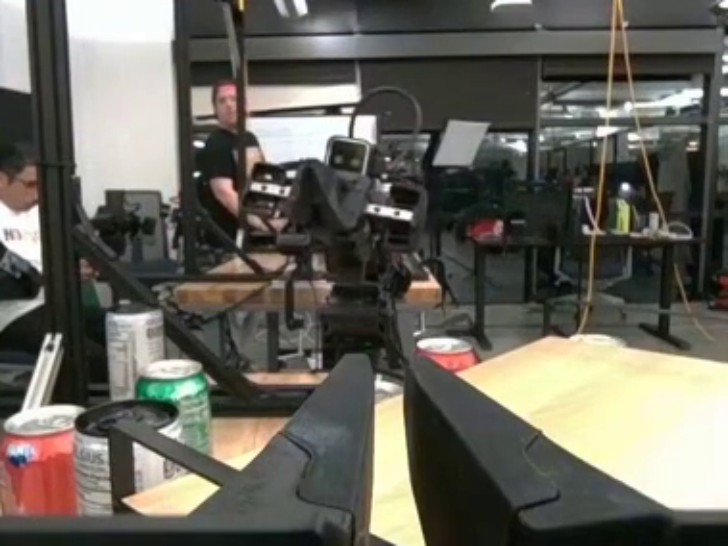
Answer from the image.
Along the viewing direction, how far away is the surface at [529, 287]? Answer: 428.1 cm.
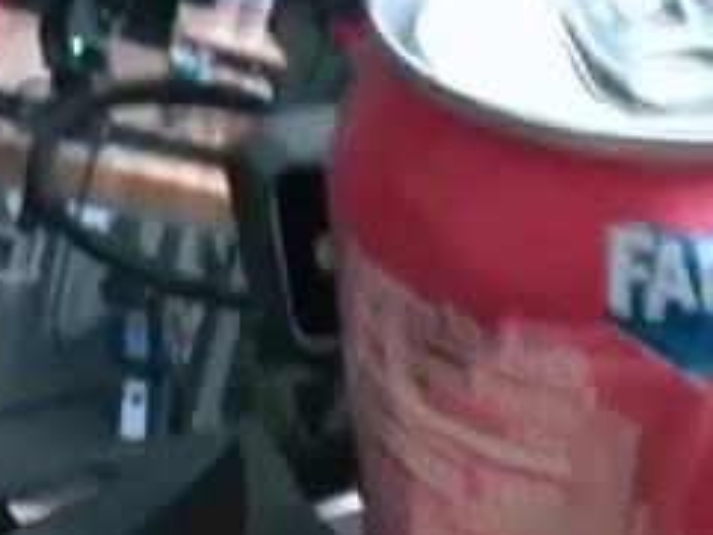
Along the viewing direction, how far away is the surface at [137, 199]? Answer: 147.3 cm.
